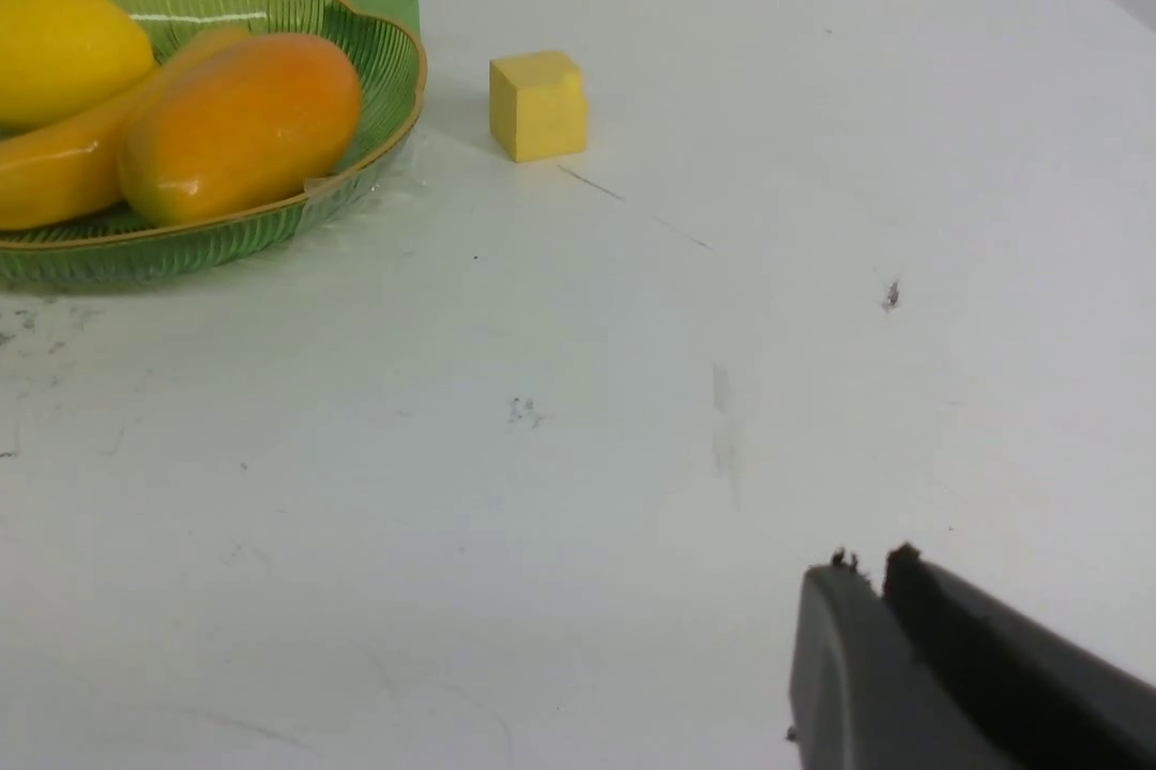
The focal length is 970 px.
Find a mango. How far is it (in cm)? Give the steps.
Pixel: (244, 132)
Endpoints: (120, 182), (359, 79)
Apparent size = sqrt((359 - 120)^2 + (182 - 79)^2) = 260 px
Real size: about 10.6 cm
Depth = focal length * real size / apparent size = 970 * 10.6 / 260 = 39.5 cm
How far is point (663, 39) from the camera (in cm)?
53.9
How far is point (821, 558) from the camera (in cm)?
27.1
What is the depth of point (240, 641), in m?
0.253
